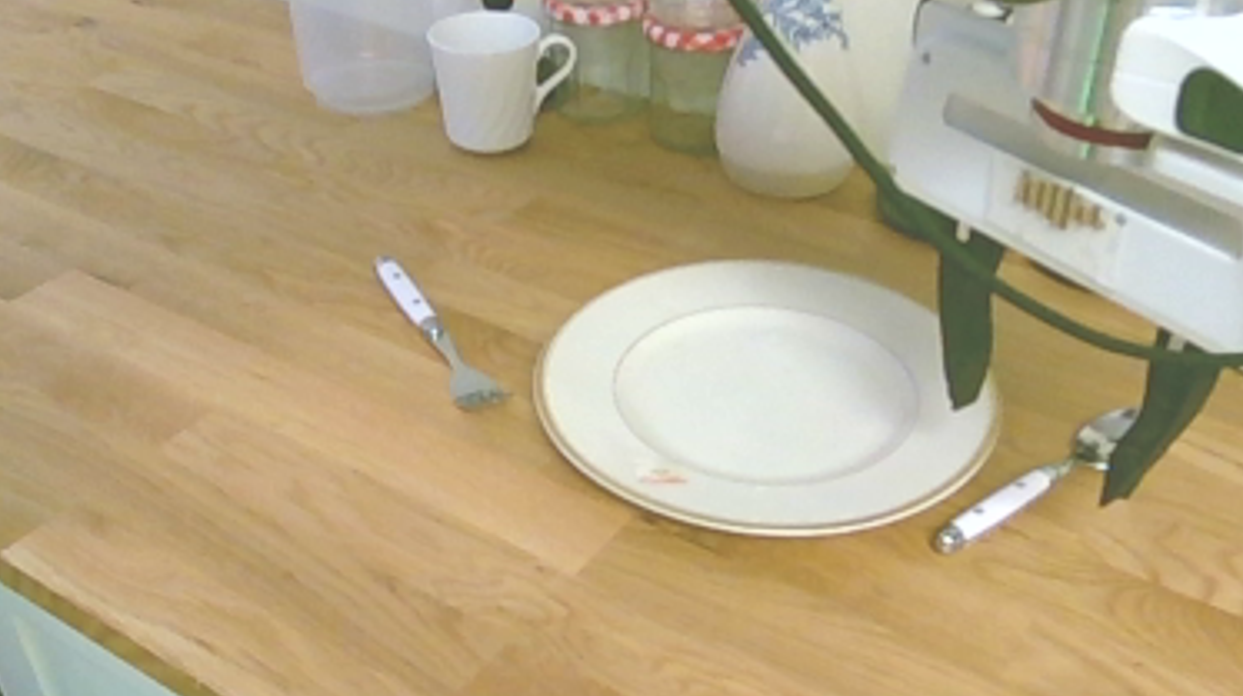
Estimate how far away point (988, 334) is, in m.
0.584
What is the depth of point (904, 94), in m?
0.548
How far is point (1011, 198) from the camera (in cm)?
52.0
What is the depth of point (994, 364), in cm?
60.0
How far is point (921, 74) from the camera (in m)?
0.535
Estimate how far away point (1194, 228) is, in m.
0.456
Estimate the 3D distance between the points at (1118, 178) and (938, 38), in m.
0.096
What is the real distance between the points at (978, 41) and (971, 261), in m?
0.096
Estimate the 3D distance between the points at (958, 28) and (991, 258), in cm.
9.7
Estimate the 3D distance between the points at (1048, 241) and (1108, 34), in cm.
10.0
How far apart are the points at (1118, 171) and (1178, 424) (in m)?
0.111
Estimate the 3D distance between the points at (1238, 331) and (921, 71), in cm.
16.6
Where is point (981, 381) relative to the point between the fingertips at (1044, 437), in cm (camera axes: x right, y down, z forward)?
-2.2, -2.6, 2.1
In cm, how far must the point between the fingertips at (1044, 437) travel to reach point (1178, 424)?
6.7
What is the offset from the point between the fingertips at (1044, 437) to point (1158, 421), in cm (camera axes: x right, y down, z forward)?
2.1, -0.6, -7.0
